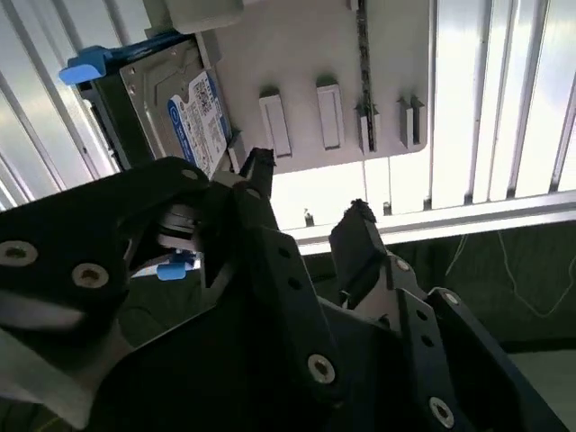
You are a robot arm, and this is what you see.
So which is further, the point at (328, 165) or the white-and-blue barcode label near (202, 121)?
the point at (328, 165)
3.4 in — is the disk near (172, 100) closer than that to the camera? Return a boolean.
false
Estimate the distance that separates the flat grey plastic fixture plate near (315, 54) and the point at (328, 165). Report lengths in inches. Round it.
4 in
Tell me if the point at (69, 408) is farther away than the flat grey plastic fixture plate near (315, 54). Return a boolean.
false
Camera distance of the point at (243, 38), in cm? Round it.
27 cm
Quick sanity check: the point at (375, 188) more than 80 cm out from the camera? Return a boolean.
false
